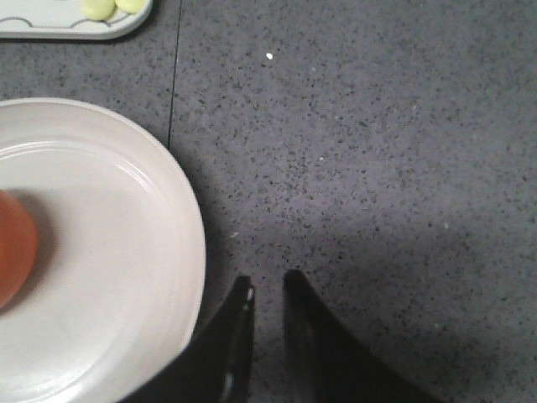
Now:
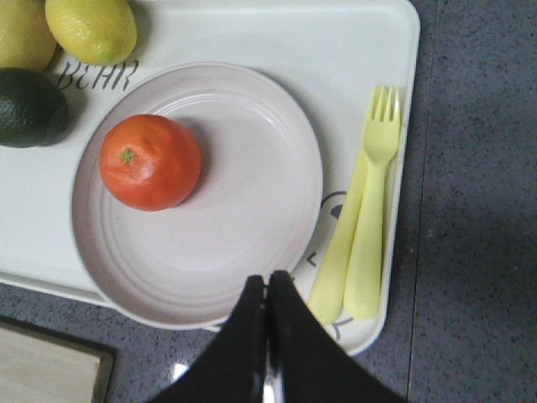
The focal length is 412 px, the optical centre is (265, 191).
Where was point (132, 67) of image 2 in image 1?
out of view
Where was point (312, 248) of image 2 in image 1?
out of view
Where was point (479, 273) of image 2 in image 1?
out of view
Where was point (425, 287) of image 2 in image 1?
out of view
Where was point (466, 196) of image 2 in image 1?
out of view
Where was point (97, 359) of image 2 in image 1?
out of view
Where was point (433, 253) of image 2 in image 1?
out of view
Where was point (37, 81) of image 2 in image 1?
out of view
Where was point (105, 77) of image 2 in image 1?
out of view
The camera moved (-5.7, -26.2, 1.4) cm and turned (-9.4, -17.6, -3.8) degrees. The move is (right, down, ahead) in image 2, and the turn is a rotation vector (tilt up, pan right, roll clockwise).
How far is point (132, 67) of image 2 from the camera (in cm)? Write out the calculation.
Match in image 1: out of view, so can't triangulate
Depth ≈ 37.0 cm
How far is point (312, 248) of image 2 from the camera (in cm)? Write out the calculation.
Match in image 1: out of view, so can't triangulate
Depth ≈ 29.0 cm
